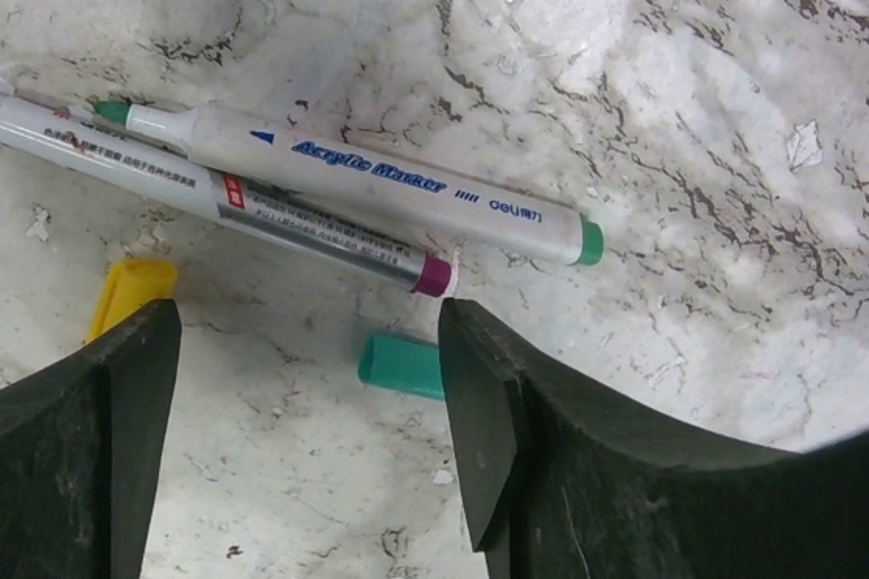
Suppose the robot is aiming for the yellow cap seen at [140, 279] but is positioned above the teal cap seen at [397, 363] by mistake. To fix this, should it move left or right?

Left.

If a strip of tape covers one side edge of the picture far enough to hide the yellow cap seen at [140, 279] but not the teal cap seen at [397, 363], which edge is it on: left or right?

Left.

